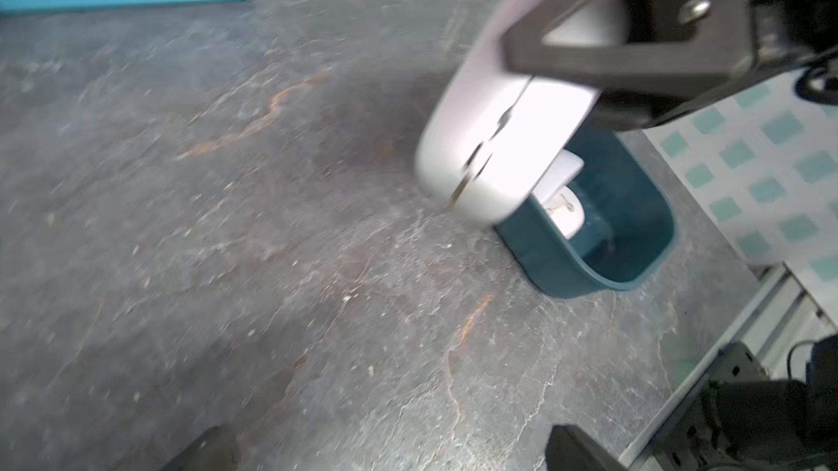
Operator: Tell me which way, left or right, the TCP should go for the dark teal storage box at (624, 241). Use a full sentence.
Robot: In this image, the dark teal storage box at (624, 241) sits on the gripper's right.
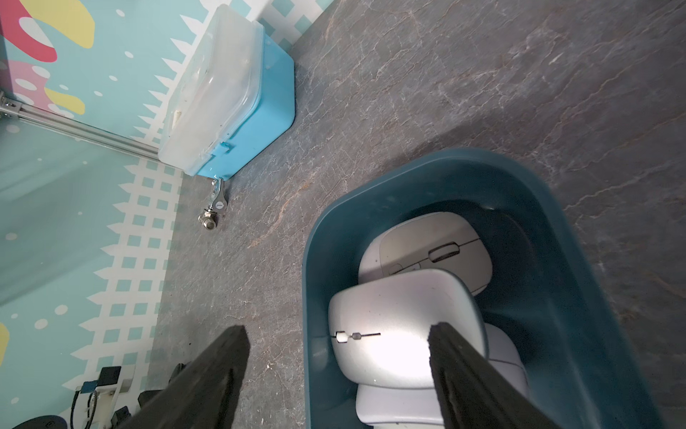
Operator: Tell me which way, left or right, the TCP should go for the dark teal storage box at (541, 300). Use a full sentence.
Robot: In this image, the dark teal storage box sits on the gripper's right.
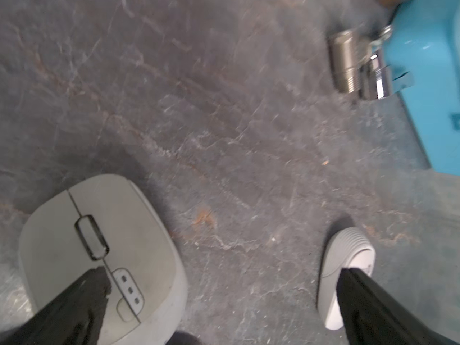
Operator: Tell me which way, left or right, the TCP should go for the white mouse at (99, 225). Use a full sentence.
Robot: In this image, the white mouse at (99, 225) sits on the gripper's left.
